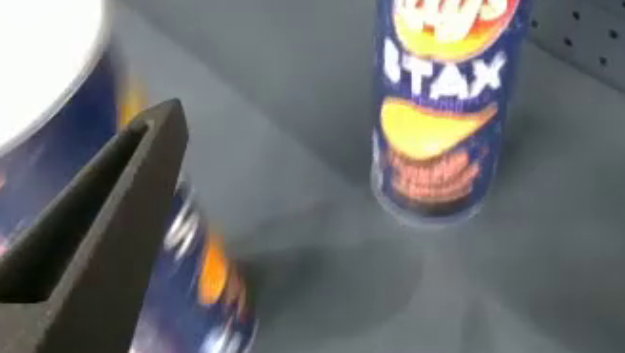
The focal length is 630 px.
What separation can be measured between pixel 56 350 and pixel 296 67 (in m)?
0.325

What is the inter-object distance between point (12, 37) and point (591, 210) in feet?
0.933

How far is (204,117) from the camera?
0.380 m

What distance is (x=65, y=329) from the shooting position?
82 millimetres

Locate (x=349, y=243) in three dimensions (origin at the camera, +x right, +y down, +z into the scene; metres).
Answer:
(0.019, 0.034, 0.326)

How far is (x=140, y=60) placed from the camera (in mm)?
411

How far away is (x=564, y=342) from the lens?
28.7 cm

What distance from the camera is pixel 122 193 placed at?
3.88 inches

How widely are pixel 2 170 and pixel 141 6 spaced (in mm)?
340

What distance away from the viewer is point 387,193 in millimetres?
321

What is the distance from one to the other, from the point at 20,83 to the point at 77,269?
0.056 metres

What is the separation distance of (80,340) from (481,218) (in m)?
0.266

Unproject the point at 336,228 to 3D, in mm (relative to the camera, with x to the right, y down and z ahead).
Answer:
(13, 27, 331)

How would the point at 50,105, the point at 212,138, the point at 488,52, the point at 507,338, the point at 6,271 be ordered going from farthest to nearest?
1. the point at 212,138
2. the point at 507,338
3. the point at 488,52
4. the point at 50,105
5. the point at 6,271

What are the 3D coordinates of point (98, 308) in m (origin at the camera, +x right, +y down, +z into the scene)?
(-0.029, 0.018, 0.091)

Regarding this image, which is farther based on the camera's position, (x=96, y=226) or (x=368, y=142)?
(x=368, y=142)

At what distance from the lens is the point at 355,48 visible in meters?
0.393

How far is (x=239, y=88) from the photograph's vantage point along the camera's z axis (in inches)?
15.29

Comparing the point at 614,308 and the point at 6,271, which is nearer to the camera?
the point at 6,271

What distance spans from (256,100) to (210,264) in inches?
6.57

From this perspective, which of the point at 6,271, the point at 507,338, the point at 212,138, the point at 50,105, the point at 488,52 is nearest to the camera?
the point at 6,271

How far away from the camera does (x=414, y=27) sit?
0.677 ft
